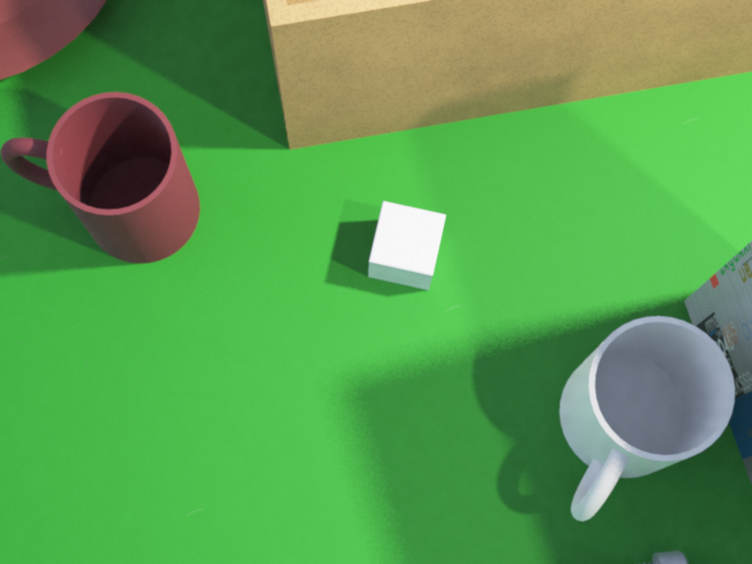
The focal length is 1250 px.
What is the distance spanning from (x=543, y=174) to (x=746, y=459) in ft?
0.670

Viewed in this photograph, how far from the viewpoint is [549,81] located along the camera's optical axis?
0.729 metres

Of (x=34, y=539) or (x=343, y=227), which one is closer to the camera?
(x=34, y=539)

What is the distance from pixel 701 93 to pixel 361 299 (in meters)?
0.247

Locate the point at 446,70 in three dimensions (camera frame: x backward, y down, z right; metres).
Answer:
(-0.684, -0.116, 0.038)

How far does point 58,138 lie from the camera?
0.659 meters

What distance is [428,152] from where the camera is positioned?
2.491ft

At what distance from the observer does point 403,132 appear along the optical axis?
2.501 ft

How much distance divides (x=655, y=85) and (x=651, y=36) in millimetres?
81

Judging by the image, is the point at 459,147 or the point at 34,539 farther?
the point at 459,147

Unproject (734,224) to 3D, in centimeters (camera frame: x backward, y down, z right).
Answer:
(-75.1, -3.5, 21.6)

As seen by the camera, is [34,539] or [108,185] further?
[108,185]

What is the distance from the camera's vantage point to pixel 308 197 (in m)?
0.751

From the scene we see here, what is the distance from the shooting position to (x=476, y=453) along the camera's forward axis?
2.348 feet

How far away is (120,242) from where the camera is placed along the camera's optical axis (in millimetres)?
696

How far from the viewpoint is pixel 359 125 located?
0.741 metres

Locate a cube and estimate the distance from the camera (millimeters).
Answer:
[406,245], 707 millimeters

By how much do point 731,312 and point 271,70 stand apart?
312 millimetres
